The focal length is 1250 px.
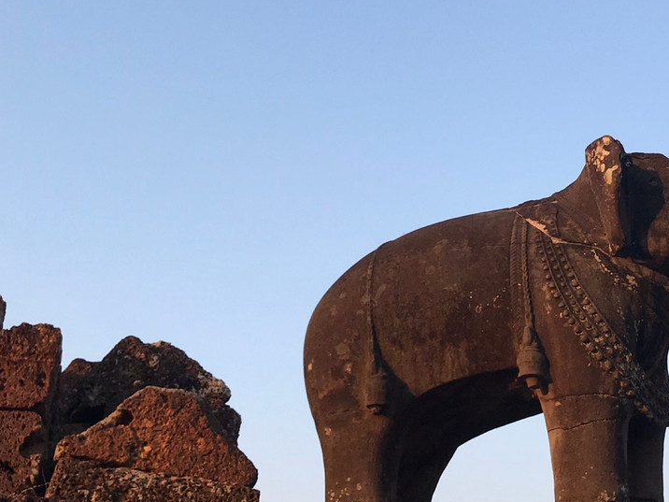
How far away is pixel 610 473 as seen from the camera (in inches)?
279

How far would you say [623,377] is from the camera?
24.1 ft

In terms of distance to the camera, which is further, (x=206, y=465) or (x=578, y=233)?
(x=578, y=233)

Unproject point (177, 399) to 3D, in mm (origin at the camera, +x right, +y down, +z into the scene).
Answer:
(-675, 637, 5428)

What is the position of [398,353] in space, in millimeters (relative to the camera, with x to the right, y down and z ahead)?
(404, 647, 7905)

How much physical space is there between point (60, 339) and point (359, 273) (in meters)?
2.98

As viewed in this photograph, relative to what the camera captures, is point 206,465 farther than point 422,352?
No

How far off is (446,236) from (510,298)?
2.40ft

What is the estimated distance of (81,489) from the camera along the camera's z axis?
5225 mm

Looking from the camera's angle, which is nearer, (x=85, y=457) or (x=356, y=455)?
(x=85, y=457)

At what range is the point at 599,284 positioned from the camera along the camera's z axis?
7580 mm

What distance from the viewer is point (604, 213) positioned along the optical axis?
25.5ft

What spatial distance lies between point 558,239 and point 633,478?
5.09 ft

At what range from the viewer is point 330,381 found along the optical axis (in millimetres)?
8033

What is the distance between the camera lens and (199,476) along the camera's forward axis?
5.24 m

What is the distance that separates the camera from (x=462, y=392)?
7.85 meters

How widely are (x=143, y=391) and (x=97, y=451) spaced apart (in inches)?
12.5

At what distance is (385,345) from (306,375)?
616 millimetres

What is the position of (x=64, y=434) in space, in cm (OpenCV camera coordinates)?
(-125, 85, 589)

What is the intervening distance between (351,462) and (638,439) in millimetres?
1808

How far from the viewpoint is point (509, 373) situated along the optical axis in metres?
7.69
